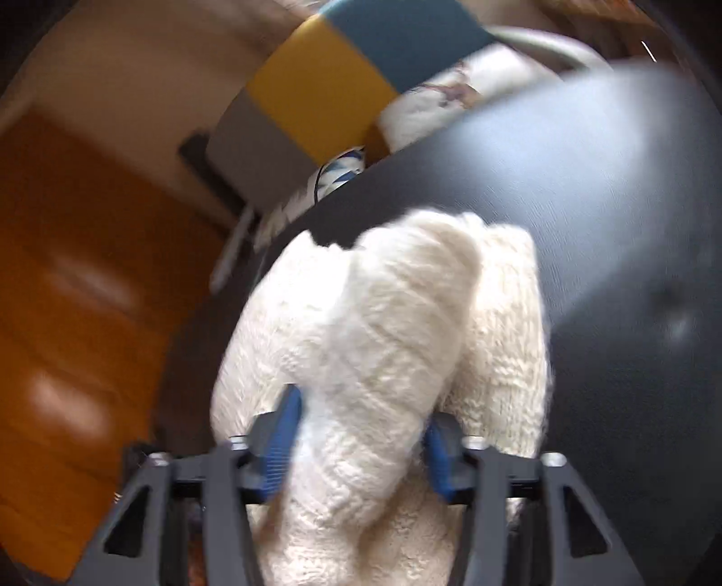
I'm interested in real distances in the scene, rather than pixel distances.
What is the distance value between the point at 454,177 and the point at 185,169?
5.121 feet

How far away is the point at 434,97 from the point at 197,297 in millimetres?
1392

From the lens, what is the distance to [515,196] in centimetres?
16.7

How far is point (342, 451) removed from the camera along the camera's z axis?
0.080m

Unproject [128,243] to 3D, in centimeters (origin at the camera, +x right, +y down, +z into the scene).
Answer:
(-118.3, -37.5, 105.5)

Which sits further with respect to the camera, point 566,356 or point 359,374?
point 566,356

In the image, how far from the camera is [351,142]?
813mm

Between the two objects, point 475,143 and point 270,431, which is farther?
point 475,143

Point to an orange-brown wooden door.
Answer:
(76,293)

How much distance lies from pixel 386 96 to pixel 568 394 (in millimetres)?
916

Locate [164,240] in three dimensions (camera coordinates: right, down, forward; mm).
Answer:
(-1054, -418, 1237)

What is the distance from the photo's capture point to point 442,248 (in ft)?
0.264

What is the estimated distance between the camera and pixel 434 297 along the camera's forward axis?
0.265 ft

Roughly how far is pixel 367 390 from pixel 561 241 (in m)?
0.145

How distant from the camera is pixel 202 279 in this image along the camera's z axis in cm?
138.0

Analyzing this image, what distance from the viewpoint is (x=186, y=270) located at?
1.306 metres

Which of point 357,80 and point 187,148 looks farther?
point 187,148

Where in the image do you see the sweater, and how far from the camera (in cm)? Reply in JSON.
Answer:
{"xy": [384, 342], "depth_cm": 8.2}

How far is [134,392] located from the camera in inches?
35.72
